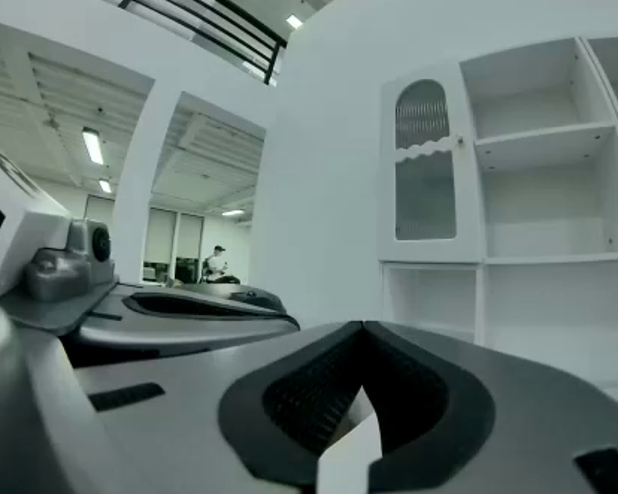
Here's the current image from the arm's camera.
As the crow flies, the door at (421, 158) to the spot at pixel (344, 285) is 68.9 centimetres.
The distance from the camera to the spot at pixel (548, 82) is 37.4 centimetres.
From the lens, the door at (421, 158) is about 56.0 centimetres away.
